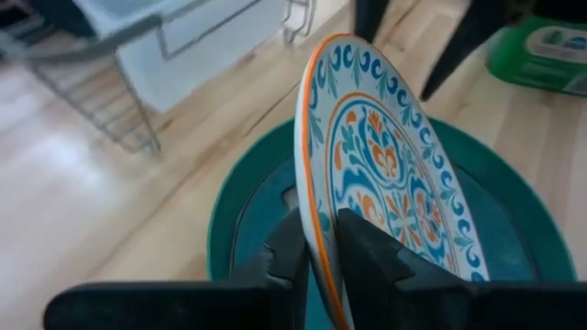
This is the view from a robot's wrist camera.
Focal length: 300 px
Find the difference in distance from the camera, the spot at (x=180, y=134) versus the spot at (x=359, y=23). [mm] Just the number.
109

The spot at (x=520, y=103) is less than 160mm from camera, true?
no

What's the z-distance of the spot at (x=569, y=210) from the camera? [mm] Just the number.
260

